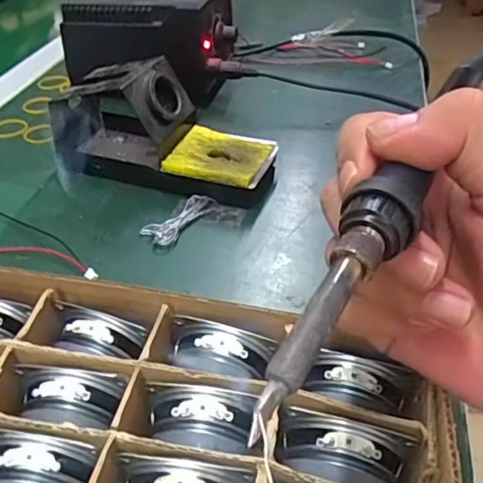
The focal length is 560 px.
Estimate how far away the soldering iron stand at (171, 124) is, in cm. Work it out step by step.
Opposite edges: (50, 102), (278, 151)
Real size ≈ 17.5 cm
Apparent size = √((278 - 50)² + (151 - 102)²) = 233 px
Distance = focal length · real size / apparent size = 560 · 17.5 / 233 = 42.1 cm
